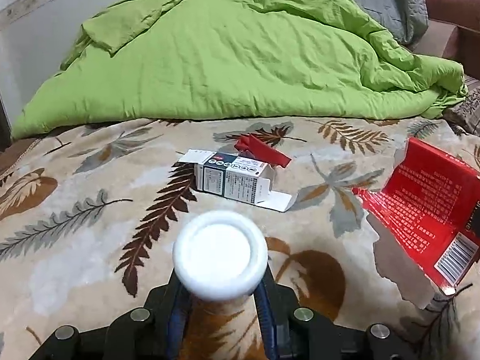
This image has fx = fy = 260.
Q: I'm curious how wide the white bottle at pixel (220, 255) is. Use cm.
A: 2.9 cm
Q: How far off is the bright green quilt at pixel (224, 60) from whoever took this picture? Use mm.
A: 520 mm
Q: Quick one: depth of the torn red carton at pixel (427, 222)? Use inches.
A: 4.4 in
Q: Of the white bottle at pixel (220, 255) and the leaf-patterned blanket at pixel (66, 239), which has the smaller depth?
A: The white bottle
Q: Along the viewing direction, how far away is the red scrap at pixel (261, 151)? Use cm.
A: 29.1 cm
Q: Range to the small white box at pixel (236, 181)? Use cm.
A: 28.2 cm
